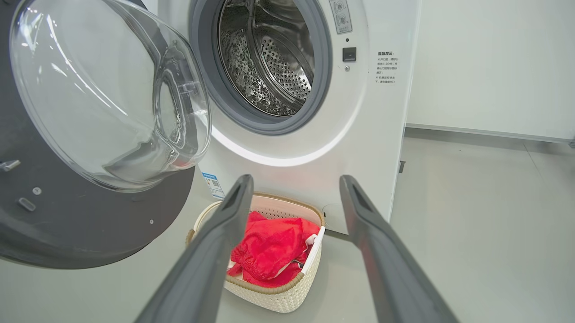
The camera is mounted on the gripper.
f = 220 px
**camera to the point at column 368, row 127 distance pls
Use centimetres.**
38.4 centimetres.

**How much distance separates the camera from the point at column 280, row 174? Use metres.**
0.554 metres.

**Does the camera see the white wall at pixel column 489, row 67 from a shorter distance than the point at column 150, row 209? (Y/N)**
N.

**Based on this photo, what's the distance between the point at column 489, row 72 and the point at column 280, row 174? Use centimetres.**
78.5 centimetres.

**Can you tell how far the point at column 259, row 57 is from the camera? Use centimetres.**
76.1 centimetres.

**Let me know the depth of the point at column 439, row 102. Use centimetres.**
83.0 centimetres.

